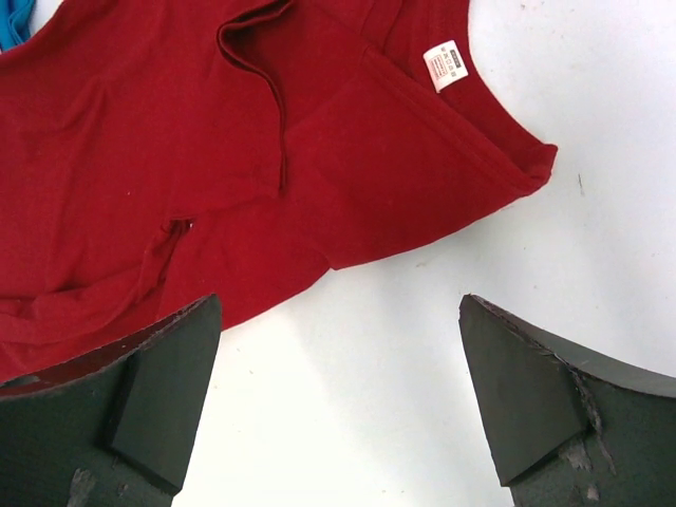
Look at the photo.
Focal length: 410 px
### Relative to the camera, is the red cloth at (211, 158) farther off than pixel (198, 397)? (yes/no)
Yes

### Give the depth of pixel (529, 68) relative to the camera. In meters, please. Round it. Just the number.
0.24

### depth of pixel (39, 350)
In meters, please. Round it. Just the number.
0.41

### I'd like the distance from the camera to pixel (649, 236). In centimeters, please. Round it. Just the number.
22

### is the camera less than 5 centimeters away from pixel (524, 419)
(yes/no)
No

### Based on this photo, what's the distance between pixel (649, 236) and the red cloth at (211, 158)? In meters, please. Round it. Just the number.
0.30

